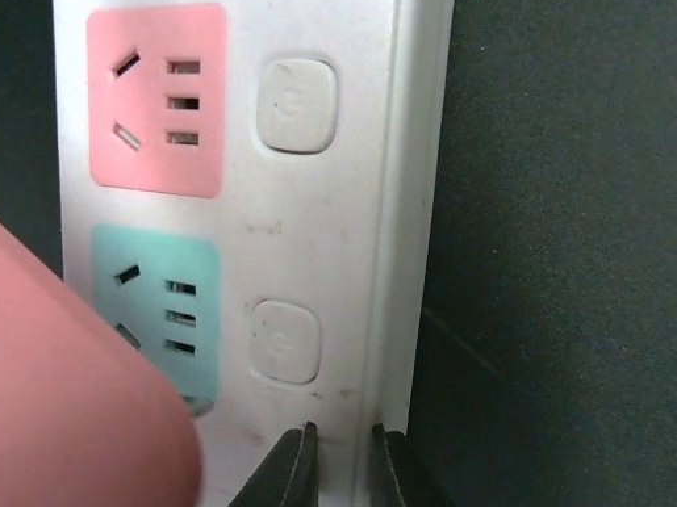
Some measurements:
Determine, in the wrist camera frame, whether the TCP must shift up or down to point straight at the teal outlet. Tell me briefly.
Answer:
Move the hand up.
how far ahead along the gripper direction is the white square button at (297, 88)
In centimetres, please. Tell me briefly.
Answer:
The white square button at (297, 88) is 1.6 centimeters ahead.
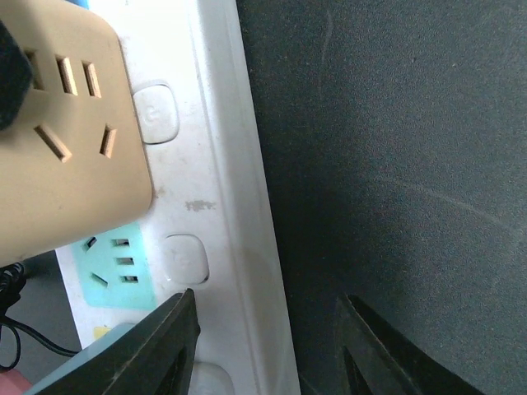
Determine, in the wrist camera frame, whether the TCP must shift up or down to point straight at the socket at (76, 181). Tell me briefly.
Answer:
Move the hand up.
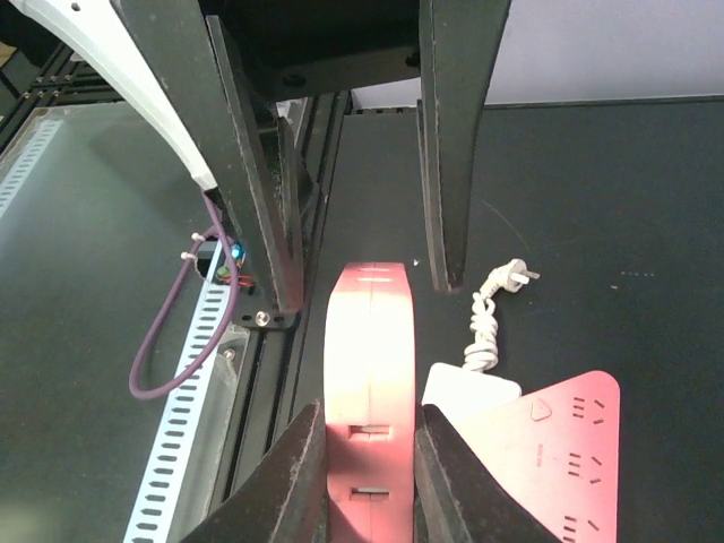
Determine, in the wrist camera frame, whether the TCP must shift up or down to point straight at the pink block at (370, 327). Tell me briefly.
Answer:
Move the hand up.
